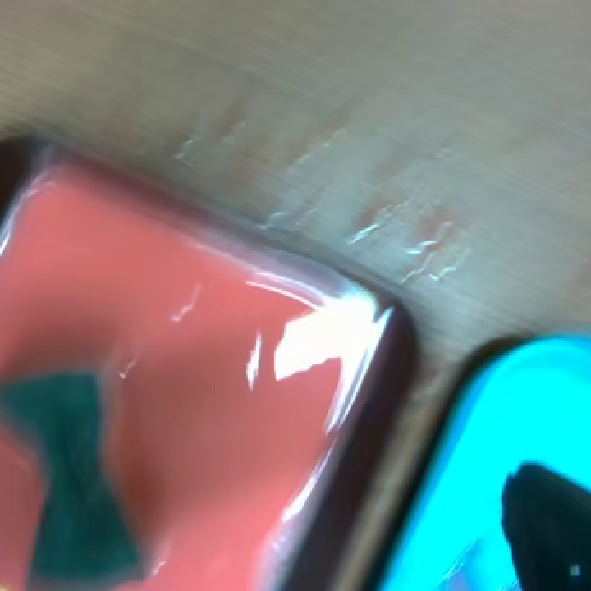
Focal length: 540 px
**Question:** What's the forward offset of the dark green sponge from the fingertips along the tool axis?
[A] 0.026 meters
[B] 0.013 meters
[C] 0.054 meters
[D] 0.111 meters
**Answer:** D

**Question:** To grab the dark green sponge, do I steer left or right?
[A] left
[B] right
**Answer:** A

